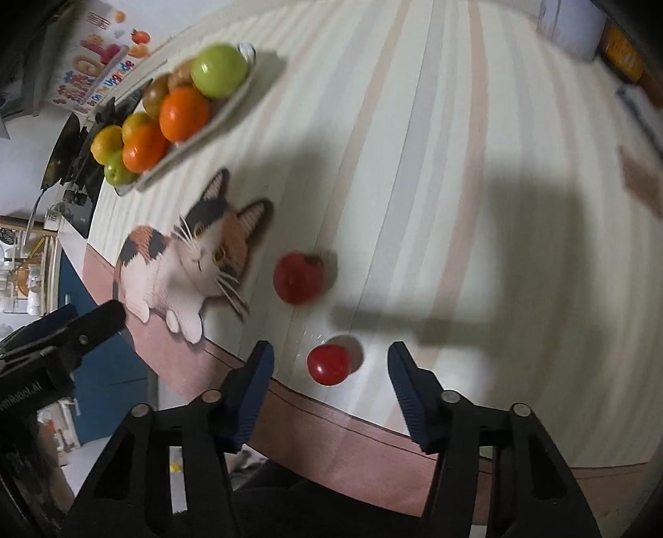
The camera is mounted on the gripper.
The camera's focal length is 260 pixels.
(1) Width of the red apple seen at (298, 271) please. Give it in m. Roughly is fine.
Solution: Approximately 0.03 m.
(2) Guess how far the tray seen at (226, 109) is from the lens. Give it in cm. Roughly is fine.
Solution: It's roughly 19 cm from the lens.
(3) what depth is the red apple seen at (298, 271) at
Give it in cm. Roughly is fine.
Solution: It's roughly 15 cm from the lens.
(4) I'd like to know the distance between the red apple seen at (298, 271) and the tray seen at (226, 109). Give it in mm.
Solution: Somewhere around 180 mm.
